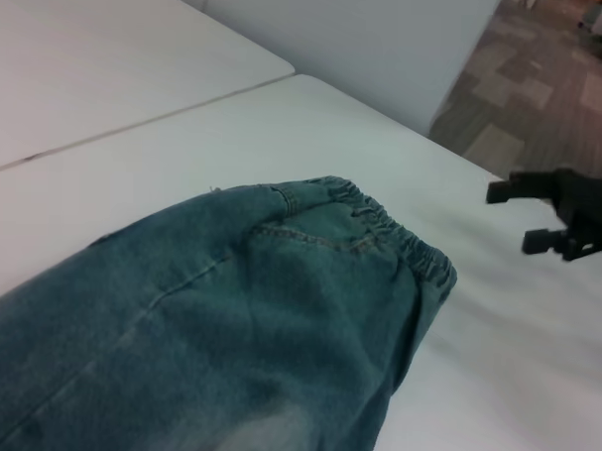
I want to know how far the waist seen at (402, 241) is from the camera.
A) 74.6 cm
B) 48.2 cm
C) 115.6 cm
B
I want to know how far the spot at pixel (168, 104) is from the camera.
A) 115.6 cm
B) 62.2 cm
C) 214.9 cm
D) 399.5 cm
B
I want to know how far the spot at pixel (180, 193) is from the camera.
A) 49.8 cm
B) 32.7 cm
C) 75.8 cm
A
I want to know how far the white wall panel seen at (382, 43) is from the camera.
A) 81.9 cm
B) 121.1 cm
A
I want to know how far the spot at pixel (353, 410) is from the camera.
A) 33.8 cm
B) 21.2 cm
A
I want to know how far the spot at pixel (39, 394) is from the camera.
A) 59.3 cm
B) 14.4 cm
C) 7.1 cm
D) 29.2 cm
D
